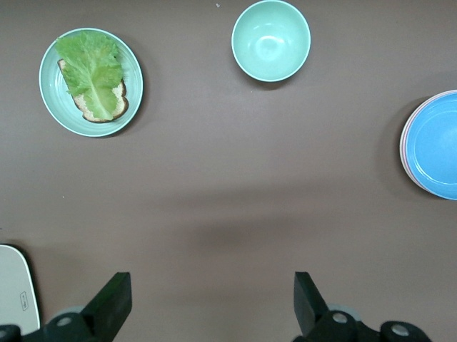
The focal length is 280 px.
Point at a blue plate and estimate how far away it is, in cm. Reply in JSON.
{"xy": [430, 142], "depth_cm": 52.4}
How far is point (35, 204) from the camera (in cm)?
58.1
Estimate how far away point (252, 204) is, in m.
0.56
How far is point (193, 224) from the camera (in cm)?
57.2
